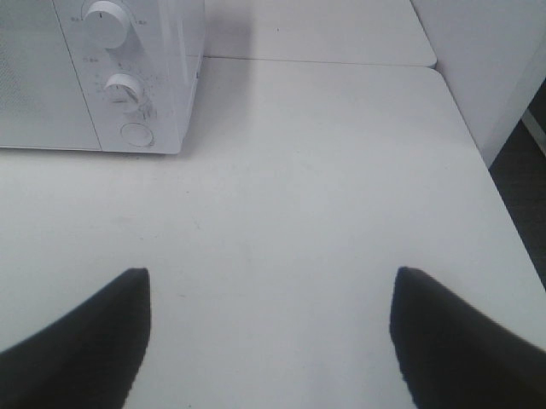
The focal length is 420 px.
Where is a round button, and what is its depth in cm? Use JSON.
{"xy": [135, 134], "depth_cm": 49.2}
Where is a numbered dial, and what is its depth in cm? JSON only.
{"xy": [124, 89], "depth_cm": 42.6}
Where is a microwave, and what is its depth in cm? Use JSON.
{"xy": [99, 76], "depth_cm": 43.5}
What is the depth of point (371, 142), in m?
0.58
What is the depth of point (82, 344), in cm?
7.9
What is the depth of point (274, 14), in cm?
79.8
